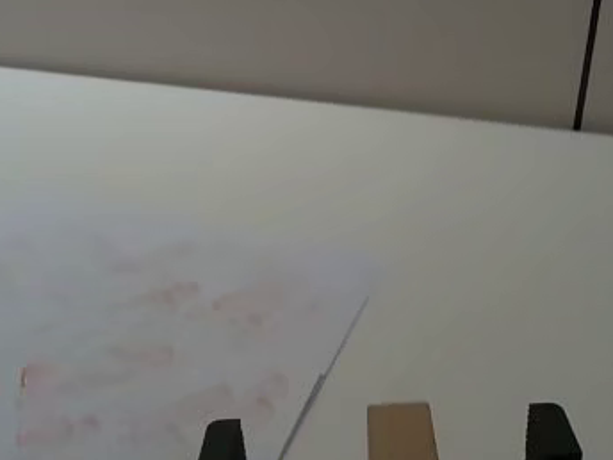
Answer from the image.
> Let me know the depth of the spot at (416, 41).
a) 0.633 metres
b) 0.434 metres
b
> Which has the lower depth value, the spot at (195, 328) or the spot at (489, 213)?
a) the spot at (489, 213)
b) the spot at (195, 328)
b
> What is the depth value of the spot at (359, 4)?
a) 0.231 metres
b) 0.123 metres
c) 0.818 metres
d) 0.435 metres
d
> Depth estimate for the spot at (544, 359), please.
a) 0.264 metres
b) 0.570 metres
a
